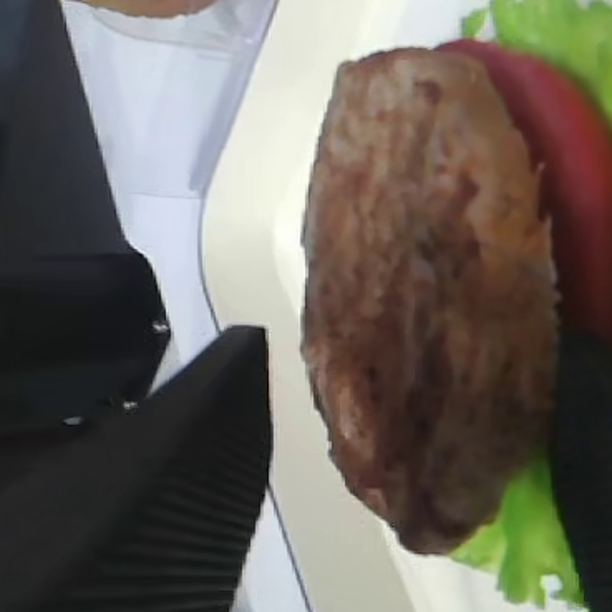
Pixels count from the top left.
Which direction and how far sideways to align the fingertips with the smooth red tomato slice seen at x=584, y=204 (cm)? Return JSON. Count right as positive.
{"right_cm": 2.7}
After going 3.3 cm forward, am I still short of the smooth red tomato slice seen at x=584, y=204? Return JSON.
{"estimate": false}
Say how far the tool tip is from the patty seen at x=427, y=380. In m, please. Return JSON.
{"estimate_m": 0.005}
